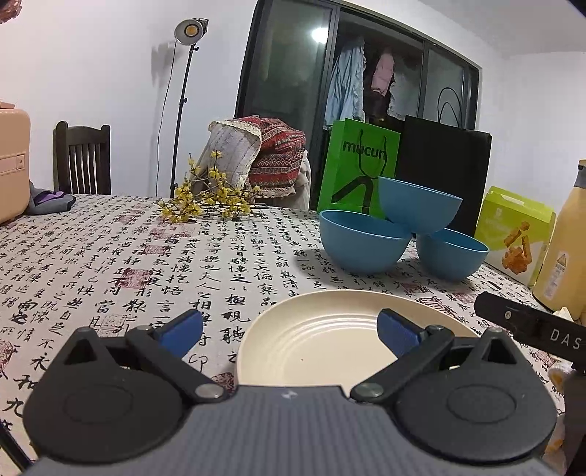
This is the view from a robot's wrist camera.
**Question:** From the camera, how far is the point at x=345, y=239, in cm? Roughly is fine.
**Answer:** 38

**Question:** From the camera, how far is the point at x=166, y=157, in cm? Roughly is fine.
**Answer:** 169

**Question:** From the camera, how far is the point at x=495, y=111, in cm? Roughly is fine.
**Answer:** 219

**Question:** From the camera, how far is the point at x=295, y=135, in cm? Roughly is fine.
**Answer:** 128

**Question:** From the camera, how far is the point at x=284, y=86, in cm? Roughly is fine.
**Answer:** 197

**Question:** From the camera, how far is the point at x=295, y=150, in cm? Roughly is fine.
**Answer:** 123

